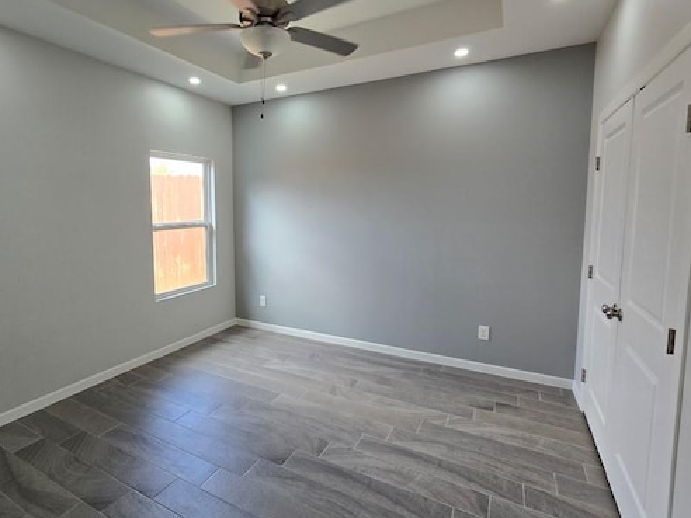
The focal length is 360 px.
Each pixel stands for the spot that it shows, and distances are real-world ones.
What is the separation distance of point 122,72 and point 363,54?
2.02 m

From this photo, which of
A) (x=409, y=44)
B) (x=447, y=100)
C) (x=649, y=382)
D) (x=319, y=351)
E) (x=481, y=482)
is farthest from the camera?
(x=319, y=351)

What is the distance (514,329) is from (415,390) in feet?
3.28

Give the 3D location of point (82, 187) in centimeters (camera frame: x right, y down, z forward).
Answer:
(-207, -56, 256)

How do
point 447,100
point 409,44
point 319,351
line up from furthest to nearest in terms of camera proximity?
point 319,351
point 447,100
point 409,44

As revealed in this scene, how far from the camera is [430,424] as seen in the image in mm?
2604

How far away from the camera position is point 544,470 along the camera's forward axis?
7.28 feet

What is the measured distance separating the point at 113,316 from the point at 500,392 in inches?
128

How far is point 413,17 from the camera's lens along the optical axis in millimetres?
2630

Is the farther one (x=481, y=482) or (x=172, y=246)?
(x=172, y=246)

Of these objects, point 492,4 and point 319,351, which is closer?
point 492,4

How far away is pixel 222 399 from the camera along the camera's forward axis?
2750 millimetres

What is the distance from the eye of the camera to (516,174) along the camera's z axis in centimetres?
305

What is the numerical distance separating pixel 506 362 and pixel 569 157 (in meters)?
1.74

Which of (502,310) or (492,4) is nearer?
(492,4)

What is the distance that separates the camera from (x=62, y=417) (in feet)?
7.83

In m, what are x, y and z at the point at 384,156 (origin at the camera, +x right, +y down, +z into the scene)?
(0.34, -1.00, 3.43)

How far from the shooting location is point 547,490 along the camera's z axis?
6.80 feet

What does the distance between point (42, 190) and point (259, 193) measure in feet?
6.85

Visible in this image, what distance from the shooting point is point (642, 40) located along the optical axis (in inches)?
69.5

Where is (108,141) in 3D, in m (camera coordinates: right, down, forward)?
(-1.97, -0.98, 2.70)

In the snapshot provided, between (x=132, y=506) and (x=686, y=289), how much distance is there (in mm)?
2459

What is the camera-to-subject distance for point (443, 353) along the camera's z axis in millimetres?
3507
